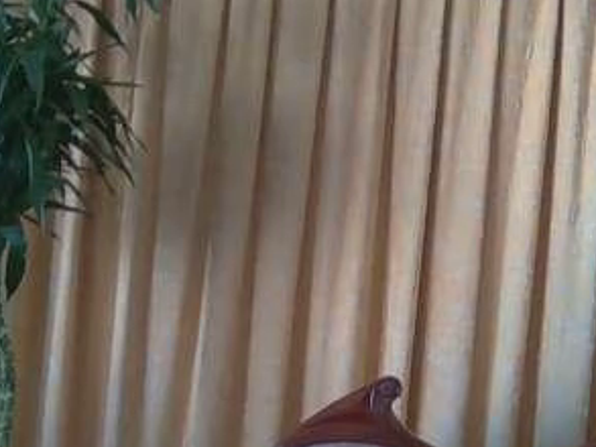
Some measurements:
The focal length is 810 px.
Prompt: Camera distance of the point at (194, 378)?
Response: Approx. 2.50 metres

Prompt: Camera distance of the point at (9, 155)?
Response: Approx. 1.84 metres

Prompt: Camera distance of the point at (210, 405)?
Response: Approx. 2.49 metres

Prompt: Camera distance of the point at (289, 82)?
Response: Approx. 2.54 metres

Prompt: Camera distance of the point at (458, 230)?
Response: Approx. 2.42 metres

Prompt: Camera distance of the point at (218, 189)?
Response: Approx. 2.54 metres

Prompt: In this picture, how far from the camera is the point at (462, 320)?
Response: Approx. 2.38 metres

